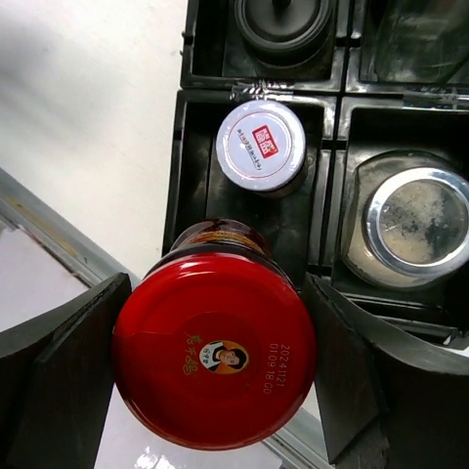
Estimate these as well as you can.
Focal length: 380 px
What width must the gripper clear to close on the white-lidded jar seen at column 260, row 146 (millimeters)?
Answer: 61
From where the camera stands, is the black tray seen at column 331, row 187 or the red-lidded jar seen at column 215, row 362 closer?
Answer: red-lidded jar
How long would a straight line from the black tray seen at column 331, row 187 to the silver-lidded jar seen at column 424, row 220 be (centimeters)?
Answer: 6.6
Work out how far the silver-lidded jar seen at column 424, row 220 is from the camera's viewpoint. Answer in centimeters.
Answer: 23.6
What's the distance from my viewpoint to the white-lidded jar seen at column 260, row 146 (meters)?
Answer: 0.259
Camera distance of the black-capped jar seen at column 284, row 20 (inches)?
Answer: 9.5
